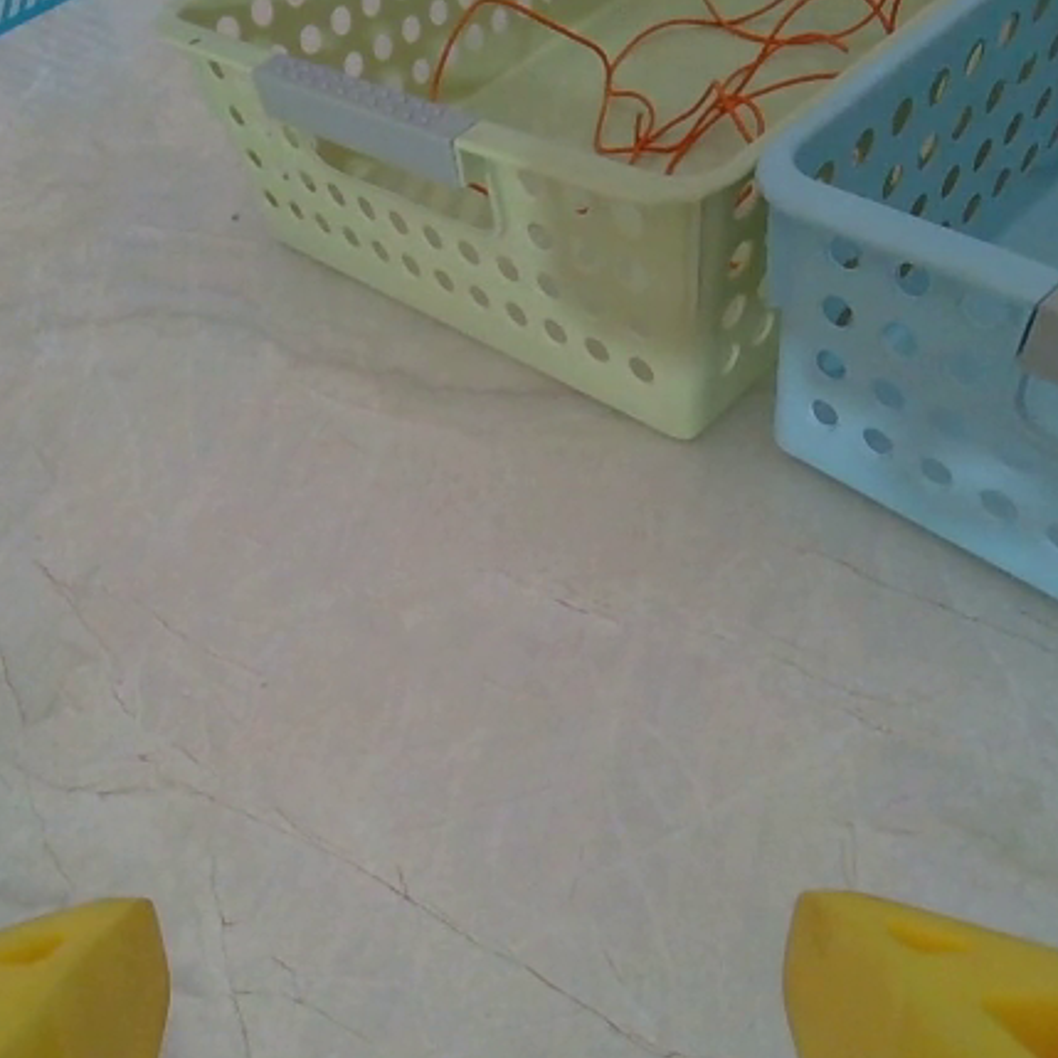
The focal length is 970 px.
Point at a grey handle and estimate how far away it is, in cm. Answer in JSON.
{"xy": [383, 122], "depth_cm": 23.5}
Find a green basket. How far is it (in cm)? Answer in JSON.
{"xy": [612, 274], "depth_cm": 22.9}
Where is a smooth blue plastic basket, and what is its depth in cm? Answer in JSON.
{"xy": [1019, 361], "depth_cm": 16.5}
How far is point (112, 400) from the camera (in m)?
0.320
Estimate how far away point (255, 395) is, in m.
0.309
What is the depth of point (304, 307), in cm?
33.2
